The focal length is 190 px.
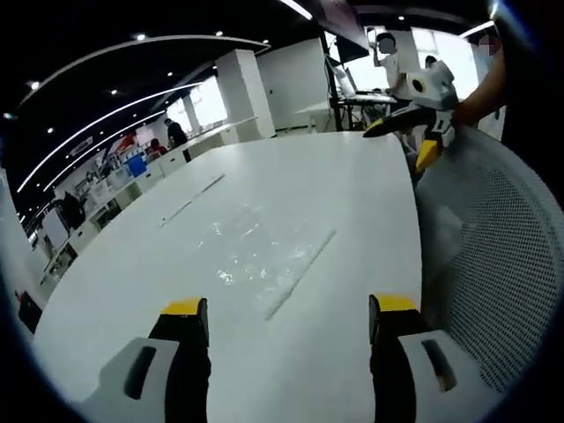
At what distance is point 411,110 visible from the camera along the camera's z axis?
0.25 m

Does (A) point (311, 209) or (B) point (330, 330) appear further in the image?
(A) point (311, 209)

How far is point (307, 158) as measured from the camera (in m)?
0.57

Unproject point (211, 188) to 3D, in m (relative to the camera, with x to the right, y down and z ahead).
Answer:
(-0.246, -0.076, 0.573)

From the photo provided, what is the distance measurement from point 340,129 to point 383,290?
0.99 m

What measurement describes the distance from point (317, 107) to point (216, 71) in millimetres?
3876

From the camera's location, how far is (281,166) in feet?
1.84

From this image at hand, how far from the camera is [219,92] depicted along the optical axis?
3.83 metres

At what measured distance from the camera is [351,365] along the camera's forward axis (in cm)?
12.4

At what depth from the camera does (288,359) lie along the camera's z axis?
144 mm

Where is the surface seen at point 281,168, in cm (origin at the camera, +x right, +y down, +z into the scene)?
(-1.5, -12.7, 55.0)

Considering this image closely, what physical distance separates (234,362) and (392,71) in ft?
8.35

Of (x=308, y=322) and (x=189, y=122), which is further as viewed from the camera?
(x=189, y=122)

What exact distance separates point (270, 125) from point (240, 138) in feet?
2.70

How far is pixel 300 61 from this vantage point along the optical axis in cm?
346.3

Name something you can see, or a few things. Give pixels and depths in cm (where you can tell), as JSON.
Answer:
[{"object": "clear plastic zip bag", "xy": [256, 260]}, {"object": "white table", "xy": [176, 292], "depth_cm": 24.4}]

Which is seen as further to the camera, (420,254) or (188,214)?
(188,214)

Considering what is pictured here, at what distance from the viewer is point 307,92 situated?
3.88 meters
